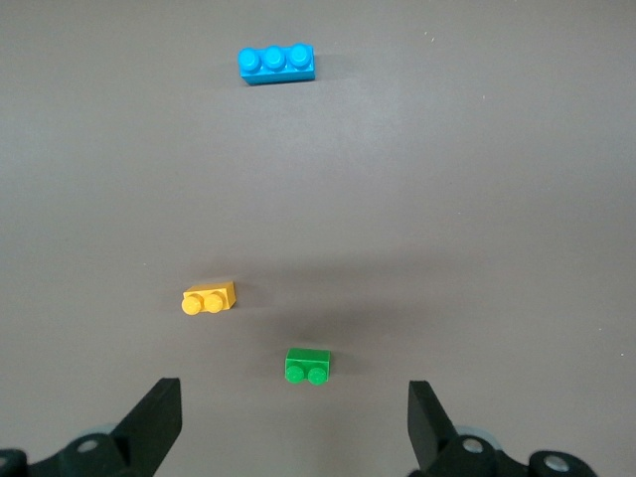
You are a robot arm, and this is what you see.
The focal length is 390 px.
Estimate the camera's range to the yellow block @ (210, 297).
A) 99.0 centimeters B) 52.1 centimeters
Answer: B
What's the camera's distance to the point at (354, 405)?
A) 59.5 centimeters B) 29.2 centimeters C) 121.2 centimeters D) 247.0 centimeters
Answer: A
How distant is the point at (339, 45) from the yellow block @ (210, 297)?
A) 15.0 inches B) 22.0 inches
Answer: A
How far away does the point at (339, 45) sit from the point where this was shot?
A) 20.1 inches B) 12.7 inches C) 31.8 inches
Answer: A
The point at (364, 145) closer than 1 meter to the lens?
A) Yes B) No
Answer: A
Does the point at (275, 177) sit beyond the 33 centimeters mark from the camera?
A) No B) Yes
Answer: B
